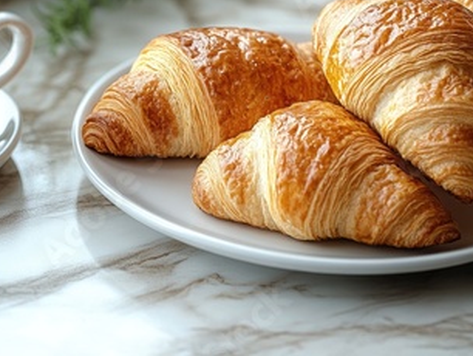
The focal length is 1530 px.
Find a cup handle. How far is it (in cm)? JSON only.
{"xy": [13, 54], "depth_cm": 72.8}
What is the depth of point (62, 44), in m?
0.832
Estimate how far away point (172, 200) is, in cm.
65.7
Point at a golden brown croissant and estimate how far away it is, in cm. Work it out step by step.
Pixel: (319, 181)
Endpoints: (207, 157), (455, 225)
Size in pixels = √((455 - 207)² + (225 - 157)²) = 257 px
Actual size ≈ 10.3 cm
Distance = focal length × actual size / size in pixels = 1530 × 10.3 / 257 = 61.3 cm
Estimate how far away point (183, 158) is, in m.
0.692
